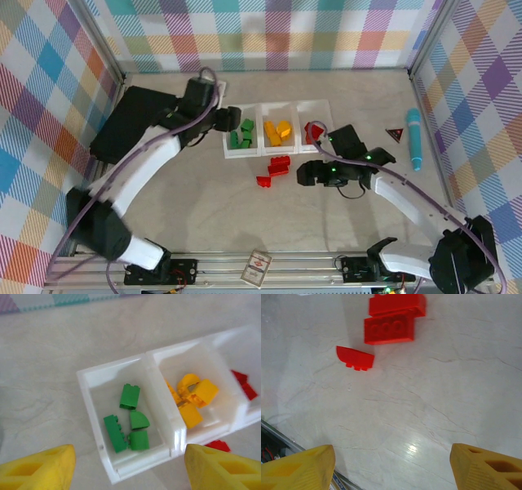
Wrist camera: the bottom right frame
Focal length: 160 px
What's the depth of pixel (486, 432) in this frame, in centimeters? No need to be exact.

The camera is 17 cm from pixel (486, 432).

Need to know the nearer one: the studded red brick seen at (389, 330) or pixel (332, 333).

That's the studded red brick seen at (389, 330).

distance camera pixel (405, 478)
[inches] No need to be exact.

I'd estimate 9 in.

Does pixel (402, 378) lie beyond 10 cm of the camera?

Yep.

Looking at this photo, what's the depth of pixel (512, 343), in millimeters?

The depth is 154 mm.

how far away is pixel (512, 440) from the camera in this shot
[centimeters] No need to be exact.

Maybe 16 cm.

